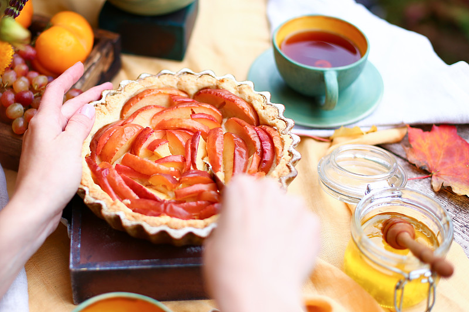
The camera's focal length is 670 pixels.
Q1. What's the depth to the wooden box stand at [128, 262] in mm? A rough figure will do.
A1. About 584 millimetres

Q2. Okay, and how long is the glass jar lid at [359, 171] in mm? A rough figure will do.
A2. About 90 millimetres

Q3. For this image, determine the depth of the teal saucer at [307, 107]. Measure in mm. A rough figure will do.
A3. About 797 millimetres

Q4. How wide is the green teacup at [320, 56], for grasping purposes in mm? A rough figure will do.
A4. About 112 millimetres

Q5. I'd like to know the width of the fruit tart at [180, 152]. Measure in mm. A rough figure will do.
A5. About 213 millimetres

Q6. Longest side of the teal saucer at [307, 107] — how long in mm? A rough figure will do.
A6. About 160 millimetres

